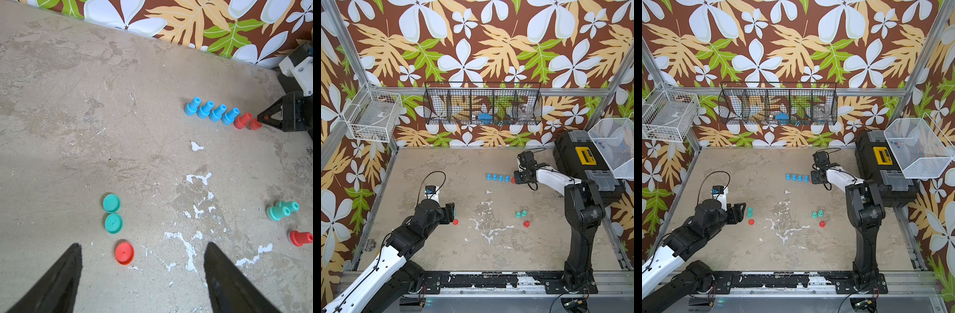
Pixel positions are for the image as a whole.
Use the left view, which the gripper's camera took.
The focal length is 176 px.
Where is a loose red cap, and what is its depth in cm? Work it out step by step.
Location: (124, 253)
Edges: (117, 246), (132, 261)
Size in the image = √((132 - 117)² + (261 - 246)²) = 21 px
Actual size ≈ 2.8 cm
Distance = focal length × actual size / size in the image = 176 × 2.8 / 21 = 23.5 cm
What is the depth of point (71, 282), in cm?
8.2
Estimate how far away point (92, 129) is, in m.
0.315
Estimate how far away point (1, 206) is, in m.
0.227
